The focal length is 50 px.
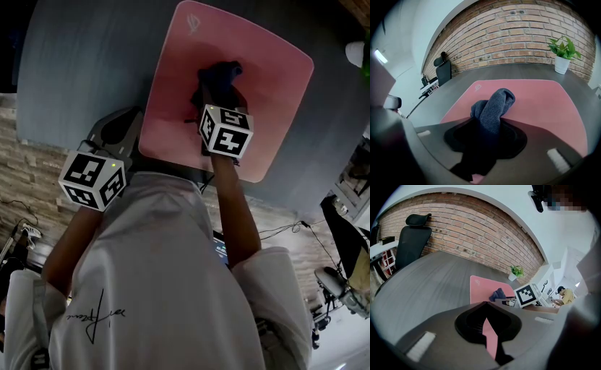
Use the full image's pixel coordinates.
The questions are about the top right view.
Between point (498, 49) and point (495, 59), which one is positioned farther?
point (495, 59)

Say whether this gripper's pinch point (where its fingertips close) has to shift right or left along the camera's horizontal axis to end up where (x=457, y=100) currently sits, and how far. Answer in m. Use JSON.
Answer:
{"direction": "left", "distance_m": 0.102}

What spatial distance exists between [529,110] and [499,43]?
52.3 cm

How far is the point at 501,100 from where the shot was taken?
0.091m

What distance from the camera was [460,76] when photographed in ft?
1.717

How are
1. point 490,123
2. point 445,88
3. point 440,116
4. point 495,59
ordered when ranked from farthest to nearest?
point 495,59
point 445,88
point 440,116
point 490,123

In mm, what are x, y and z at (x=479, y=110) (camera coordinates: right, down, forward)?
(-10, 38, 98)

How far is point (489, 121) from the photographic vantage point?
77 millimetres

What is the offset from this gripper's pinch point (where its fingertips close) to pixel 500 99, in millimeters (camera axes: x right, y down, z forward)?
(34, -37, -14)

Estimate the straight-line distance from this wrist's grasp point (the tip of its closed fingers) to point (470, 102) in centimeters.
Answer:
8.2

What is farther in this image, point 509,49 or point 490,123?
point 509,49

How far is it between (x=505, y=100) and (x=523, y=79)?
169mm

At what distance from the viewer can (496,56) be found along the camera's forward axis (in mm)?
455

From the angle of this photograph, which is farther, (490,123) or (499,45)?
(499,45)

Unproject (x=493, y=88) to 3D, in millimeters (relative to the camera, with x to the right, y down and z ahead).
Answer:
(31, -5, 202)

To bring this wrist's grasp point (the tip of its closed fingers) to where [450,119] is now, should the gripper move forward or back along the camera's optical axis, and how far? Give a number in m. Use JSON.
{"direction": "forward", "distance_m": 0.027}

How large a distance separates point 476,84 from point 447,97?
0.549 ft

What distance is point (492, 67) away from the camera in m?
0.477

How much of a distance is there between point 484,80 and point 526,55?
420mm

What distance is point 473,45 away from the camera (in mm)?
465

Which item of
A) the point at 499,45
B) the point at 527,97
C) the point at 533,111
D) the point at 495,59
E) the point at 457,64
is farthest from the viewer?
the point at 457,64

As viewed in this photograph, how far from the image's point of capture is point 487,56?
484mm

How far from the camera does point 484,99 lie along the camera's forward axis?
6.73 inches

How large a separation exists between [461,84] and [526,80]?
0.342m

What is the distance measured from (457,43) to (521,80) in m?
0.775

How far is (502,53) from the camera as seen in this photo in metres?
0.416

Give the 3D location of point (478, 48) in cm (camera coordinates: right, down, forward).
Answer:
(-6.4, -41.7, 46.7)
